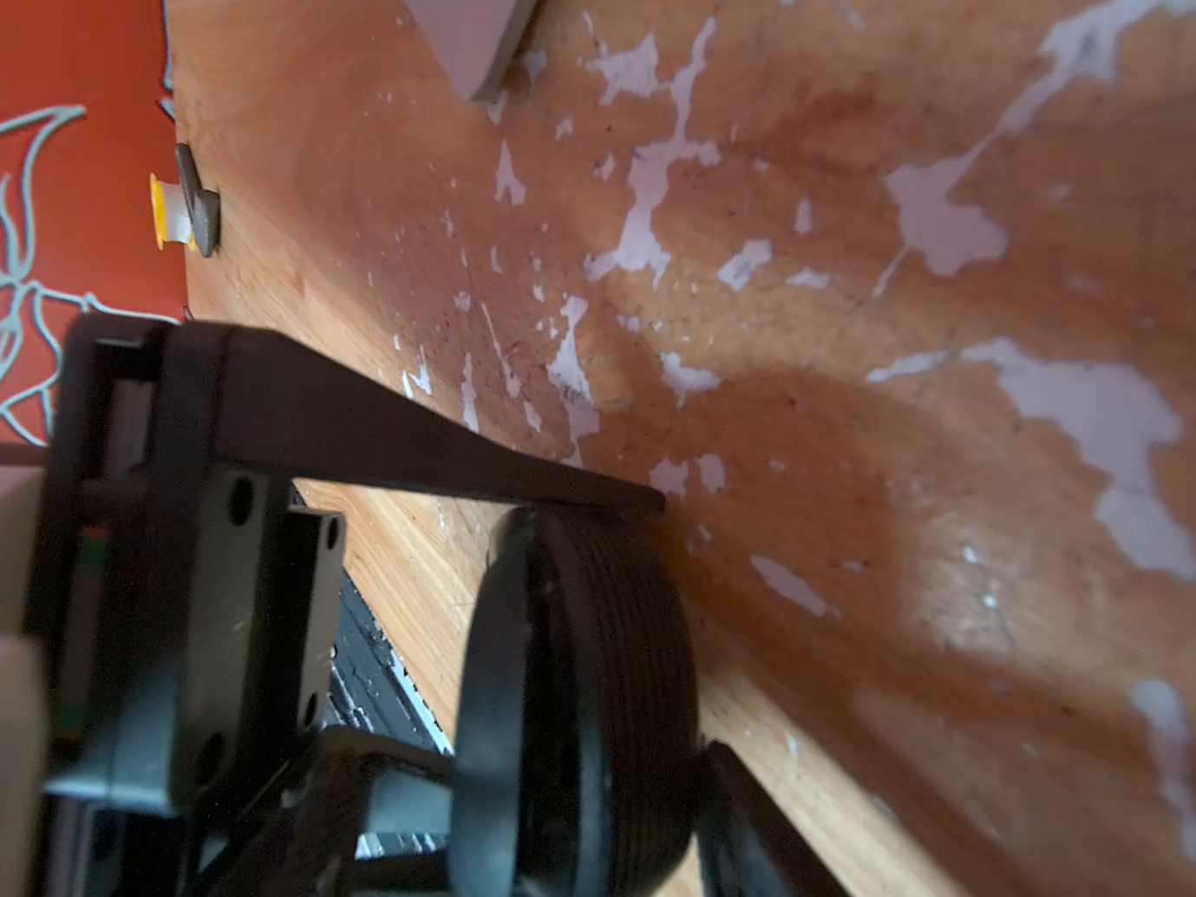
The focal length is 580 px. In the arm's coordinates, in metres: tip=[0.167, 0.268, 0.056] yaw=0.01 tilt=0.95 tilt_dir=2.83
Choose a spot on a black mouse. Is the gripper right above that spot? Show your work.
Black mouse: at (571, 723)
Going straight down, the gripper lands at: (704, 682)
Error right in the picture ≈ 0.012 m (measured parallel to the ground, though from here the point appears left of the landing spot)
Error up in the picture ≈ 0.018 m (measured parallel to the ground, though from here the point appears below the landing spot)
Picture right, in the arm's axes = (cos(yaw), sin(yaw)) = (cos(0.01), sin(0.01)) = (1.000, 0.010)
Picture up, in the arm's axes = (-sin(yaw), cos(yaw)) = (-0.010, 1.000)
Move = error right × picture right + error up × picture up = 0.012 × (1.000, 0.010) + 0.018 × (-0.010, 1.000) = (0.012, 0.018) m
New position = tip + move = (0.167, 0.268) + (0.012, 0.018) = (0.179, 0.286) m
Length of the move = √(0.012² + 0.018²) = 0.022 m
Lined up (within 0.02 m)? 0.022 ≥ 0.02, so no
